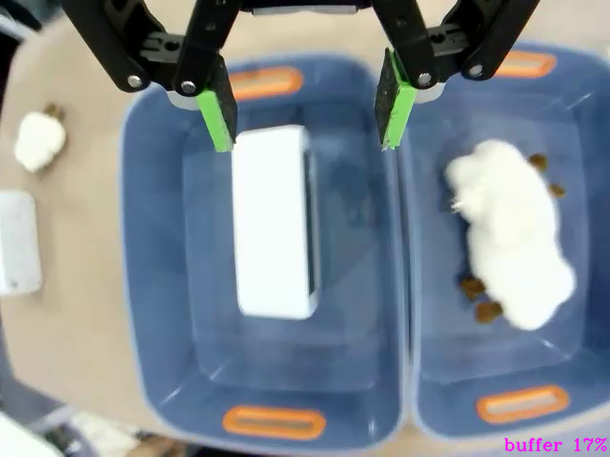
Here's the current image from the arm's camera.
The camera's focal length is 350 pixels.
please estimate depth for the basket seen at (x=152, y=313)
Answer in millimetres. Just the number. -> 262
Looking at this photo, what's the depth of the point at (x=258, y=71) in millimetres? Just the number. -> 237
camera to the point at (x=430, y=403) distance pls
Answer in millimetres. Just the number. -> 231
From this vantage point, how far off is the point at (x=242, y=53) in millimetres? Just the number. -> 328
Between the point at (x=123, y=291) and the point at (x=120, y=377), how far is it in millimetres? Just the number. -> 112
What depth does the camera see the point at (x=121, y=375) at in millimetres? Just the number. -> 349
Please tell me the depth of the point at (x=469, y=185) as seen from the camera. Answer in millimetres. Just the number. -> 232
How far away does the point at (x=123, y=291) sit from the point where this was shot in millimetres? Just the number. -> 347
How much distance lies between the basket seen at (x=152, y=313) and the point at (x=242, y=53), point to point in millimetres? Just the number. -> 269
